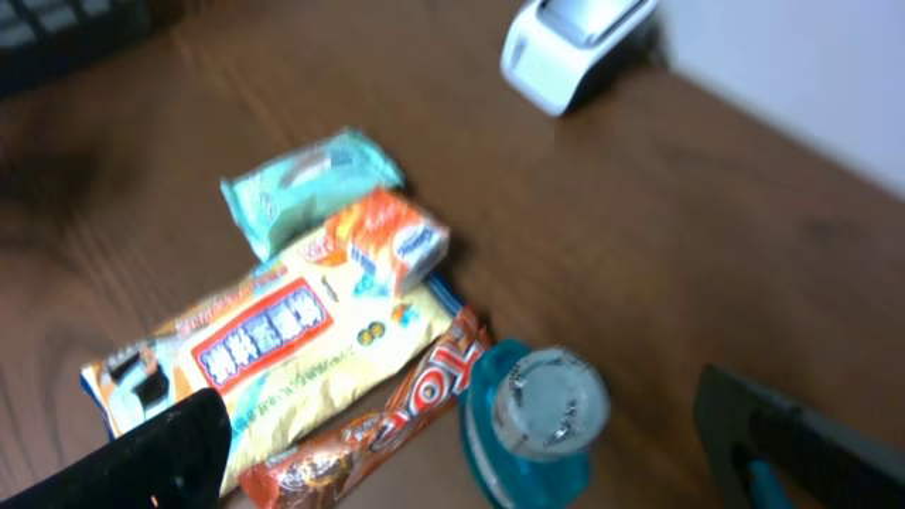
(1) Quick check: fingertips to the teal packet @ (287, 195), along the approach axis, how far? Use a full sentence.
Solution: The forward distance from the fingertips along the gripper's pointing direction to the teal packet @ (287, 195) is 9.8 in.
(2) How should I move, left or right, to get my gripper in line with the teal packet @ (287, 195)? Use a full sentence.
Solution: To bring the tool in line with the teal packet @ (287, 195), nudge it left.
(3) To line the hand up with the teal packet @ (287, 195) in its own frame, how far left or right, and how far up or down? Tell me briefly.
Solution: Go 4.7 in to the left and 1.2 in down.
